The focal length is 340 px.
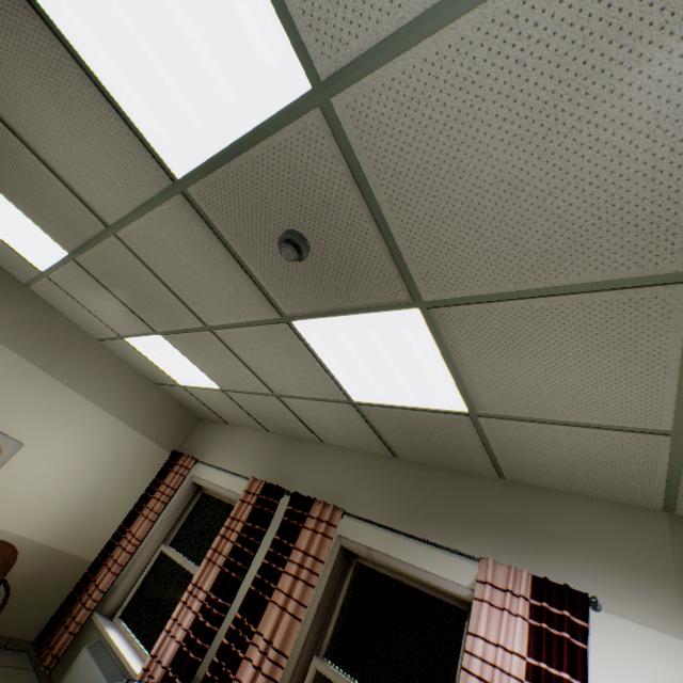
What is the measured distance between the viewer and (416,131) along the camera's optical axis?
3.77ft

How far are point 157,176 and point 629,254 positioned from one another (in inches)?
84.9

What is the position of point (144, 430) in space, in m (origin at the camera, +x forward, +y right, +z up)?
(5.24, -3.02, -1.37)

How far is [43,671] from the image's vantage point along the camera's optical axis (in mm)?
3805

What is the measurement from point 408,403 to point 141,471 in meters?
4.65

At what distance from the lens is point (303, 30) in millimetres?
1066

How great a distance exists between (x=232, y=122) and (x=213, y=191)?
414mm

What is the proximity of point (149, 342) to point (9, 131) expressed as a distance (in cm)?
227

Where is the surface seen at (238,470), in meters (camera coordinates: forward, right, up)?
(4.54, -1.37, -1.71)

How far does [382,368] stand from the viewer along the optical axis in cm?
234

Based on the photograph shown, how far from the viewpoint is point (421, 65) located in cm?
101

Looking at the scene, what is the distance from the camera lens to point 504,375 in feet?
6.18

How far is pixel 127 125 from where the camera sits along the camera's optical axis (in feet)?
5.41

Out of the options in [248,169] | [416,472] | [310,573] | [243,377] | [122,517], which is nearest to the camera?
[248,169]

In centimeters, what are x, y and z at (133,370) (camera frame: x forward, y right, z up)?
(515, -313, -44)

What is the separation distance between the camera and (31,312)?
168 inches

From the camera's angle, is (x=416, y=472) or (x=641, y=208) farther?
(x=416, y=472)

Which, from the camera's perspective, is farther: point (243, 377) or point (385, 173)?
point (243, 377)

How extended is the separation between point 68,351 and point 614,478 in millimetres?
5917

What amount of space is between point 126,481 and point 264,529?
9.10 ft

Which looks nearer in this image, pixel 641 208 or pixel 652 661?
pixel 641 208

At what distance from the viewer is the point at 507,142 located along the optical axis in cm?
107

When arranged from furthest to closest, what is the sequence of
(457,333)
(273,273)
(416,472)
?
(416,472) > (273,273) > (457,333)
